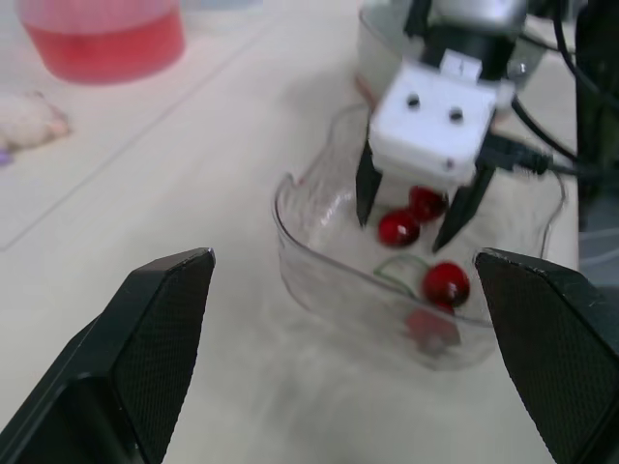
**Question:** I'm wondering how far the cherry located at <398, 227> is from the bowl located at <314, 213>. Answer in inches. Just the number.
**Answer:** 2.7

**Question:** Planning a pinch grasp on the cherry located at <398, 227>: how wide is it in inches? Just the number.
**Answer:** 1.1

**Question:** How far back from the lens is the cherry located at <398, 227> in inches? Just the number.
**Answer:** 10.5

**Question:** At what distance from the camera does the bowl located at <314, 213> appear in inches? Just the number.
**Answer:** 11.8

